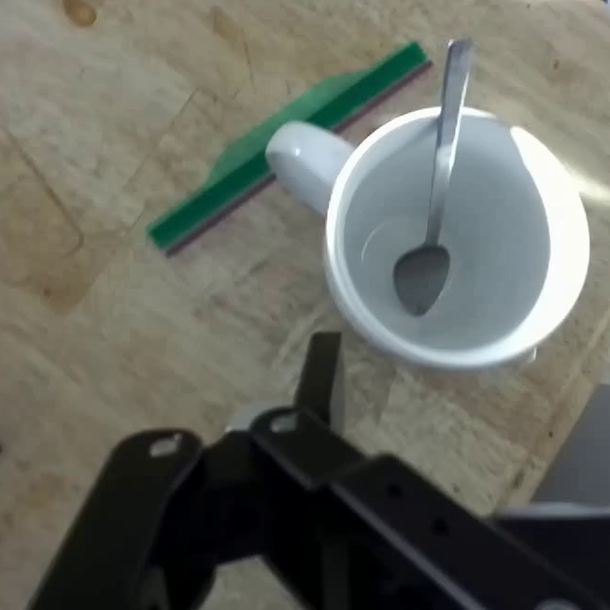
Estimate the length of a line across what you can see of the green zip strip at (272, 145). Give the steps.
Physical size ≈ 16.3 cm
Endpoints: (150, 237), (411, 42)
Apparent size = sqrt((411 - 150)^2 + (237 - 42)^2) = 326 px
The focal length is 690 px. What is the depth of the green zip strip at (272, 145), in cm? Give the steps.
Depth = focal length * physical size / apparent size = 690 * 16.3 / 326 = 34.5 cm
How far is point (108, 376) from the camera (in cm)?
31.7
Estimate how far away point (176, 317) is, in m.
0.32
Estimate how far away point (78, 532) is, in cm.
9.1
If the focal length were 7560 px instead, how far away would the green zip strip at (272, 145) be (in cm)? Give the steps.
Depth = focal length * physical size / apparent size = 7560 * 16.3 / 326 = 378.0 cm
